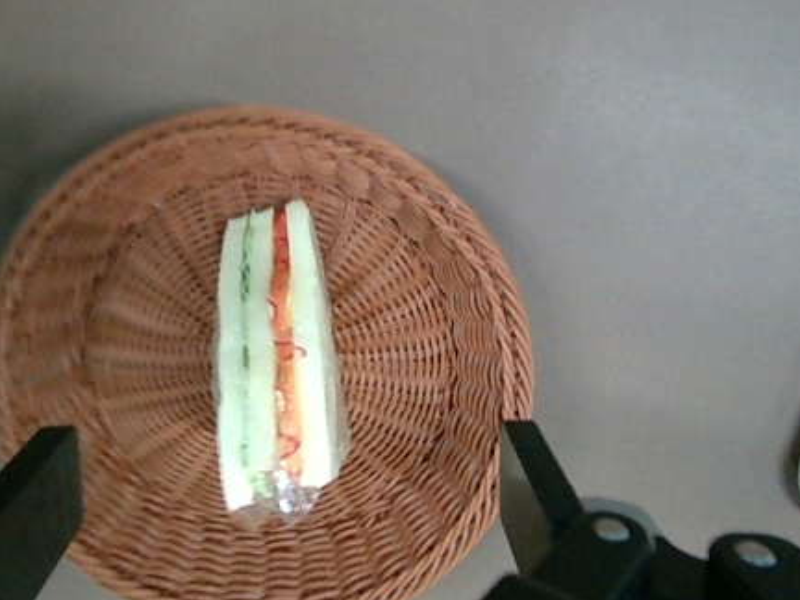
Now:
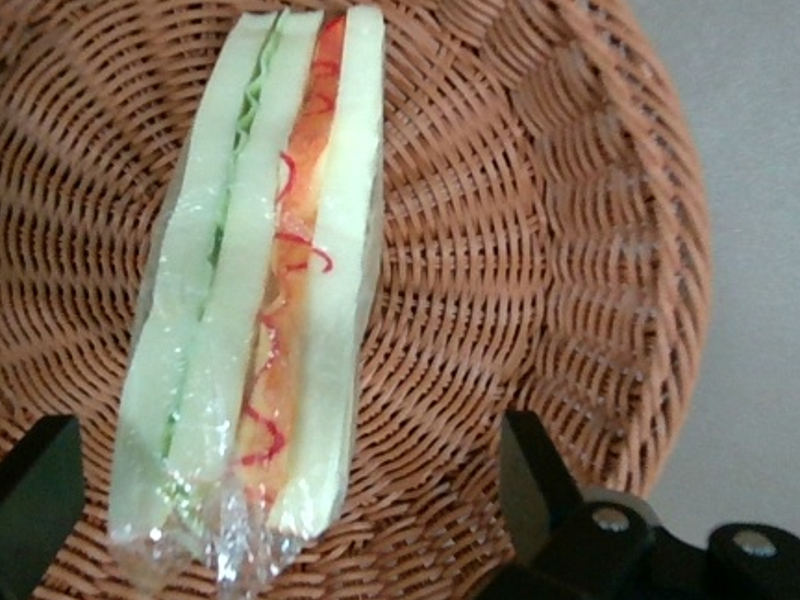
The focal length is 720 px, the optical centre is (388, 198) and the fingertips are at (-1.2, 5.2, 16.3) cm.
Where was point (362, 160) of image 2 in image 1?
[310, 293]
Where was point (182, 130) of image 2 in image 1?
[211, 292]
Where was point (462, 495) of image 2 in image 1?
[435, 466]
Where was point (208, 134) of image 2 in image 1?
[227, 298]
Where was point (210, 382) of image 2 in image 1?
[259, 425]
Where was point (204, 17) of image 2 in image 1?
[208, 224]
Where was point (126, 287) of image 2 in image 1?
[201, 390]
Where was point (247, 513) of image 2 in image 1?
[289, 481]
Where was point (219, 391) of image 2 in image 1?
[264, 428]
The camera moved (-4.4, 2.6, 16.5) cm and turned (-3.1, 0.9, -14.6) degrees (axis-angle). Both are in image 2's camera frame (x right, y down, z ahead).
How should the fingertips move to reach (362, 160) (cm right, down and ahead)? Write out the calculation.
Match in image 1: (310, 293)
Lens distortion: small
Without the rotation = (310, 293) rotated by (3.1, -0.9, 14.6) degrees = (283, 230)
Parallax in x = 283 - 362 = -79 px
Pixels from centre = 283 - 388 = -105 px
Depth = (focal length · move right - pixels from centre · move ahead) / parallax = (720 · (-4.4) - (-105) · 16.5) / (-79) = (-3168 - (-1732.5)) / (-79) = -1435.5 / (-79) = 18.2 cm
Right of the camera = (x - centre x) · depth / focal length = (362 - 388) · 18.2 / 720 = -0.7 cm
Down from the camera = (y - centre y) · depth / focal length = (160 - 198) · 18.2 / 720 = -1.0 cm
From the fingertips = (right, down, depth) - fingertips = (-0.7, -1.0, 18.2) - (-1.2, 5.2, 16.3) = (0.5, -6.2, 1.9) cm
Between the fingers? no
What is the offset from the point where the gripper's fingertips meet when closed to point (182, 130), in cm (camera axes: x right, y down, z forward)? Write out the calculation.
Match in image 1: (211, 292)
Lens distortion: small
Without the rotation = (211, 292) rotated by (3.1, -0.9, 14.6) degrees = (187, 204)
Parallax in y = 204 - 130 = 74 px
Pixels from centre = 204 - 198 = 6 px
Depth = (focal length · move down - pixels from centre · move ahead) / parallax = (720 · 2.6 - 6 · 16.5) / 74 = (1872 - 99) / 74 = 1773 / 74 = 24.0 cm
Right of the camera = (x - centre x) · depth / focal length = (182 - 388) · 24.0 / 720 = -6.9 cm
Down from the camera = (y - centre y) · depth / focal length = (130 - 198) · 24.0 / 720 = -2.3 cm
From the fingertips = (right, down, depth) - fingertips = (-6.9, -2.3, 24.0) - (-1.2, 5.2, 16.3) = (-5.7, -7.5, 7.7) cm
Between the fingers? no
